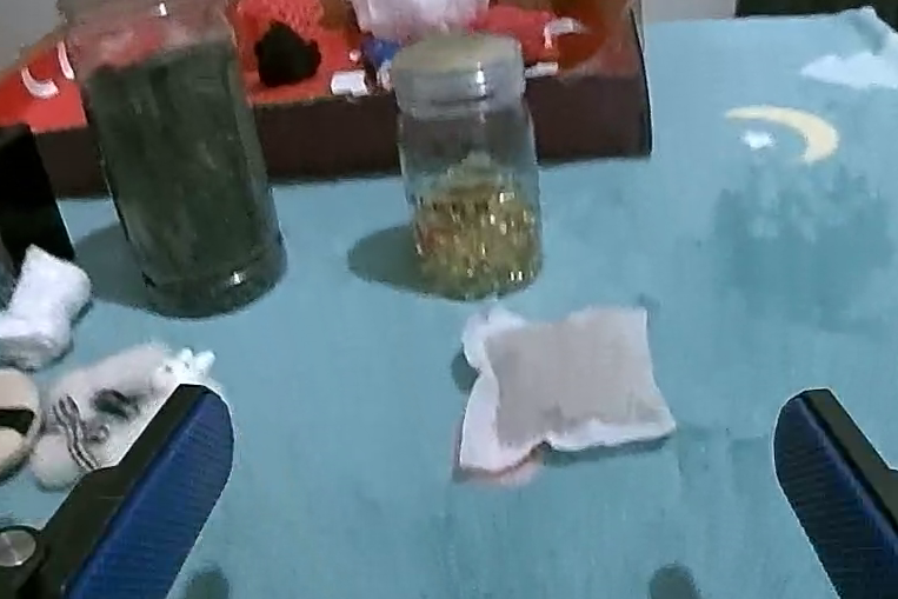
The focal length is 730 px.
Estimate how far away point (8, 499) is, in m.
0.159
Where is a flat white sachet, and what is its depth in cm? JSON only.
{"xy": [565, 393], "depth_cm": 17.7}
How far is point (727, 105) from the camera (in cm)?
36.1
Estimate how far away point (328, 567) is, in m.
0.145
